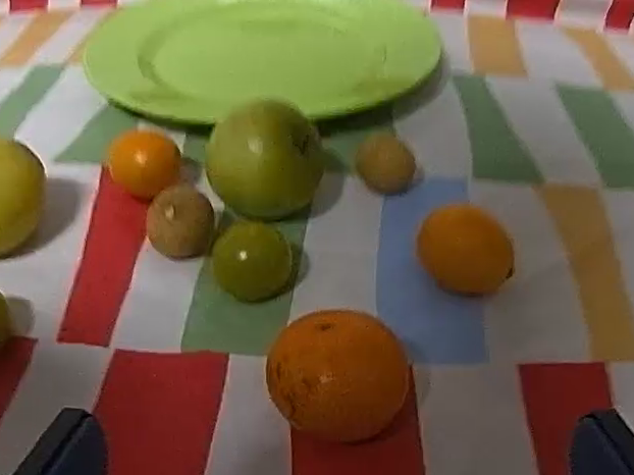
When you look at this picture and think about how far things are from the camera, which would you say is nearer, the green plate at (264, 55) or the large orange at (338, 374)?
large orange
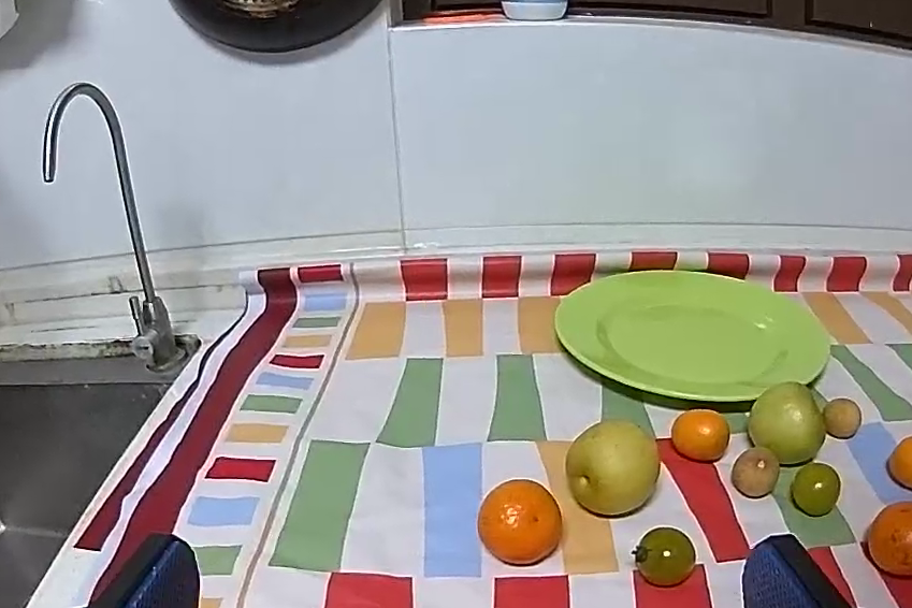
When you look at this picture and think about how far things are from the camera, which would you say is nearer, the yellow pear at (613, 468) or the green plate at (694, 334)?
yellow pear
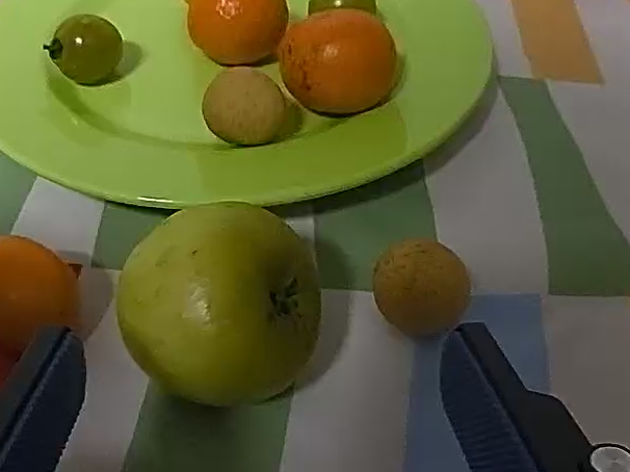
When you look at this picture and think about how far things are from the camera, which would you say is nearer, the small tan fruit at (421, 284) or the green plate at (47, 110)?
small tan fruit
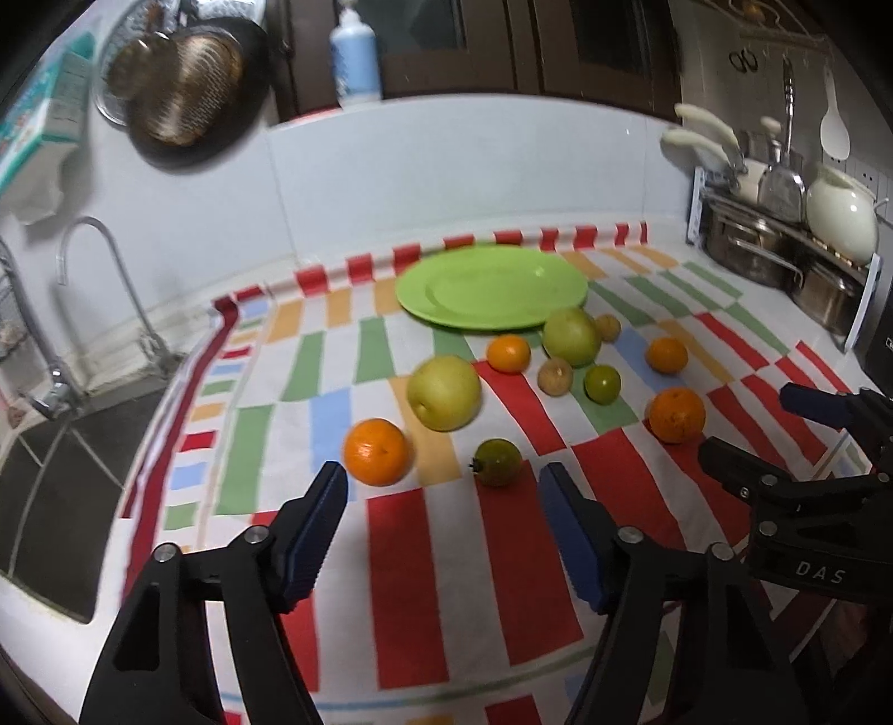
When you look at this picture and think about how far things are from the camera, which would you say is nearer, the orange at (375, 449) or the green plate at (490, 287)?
orange
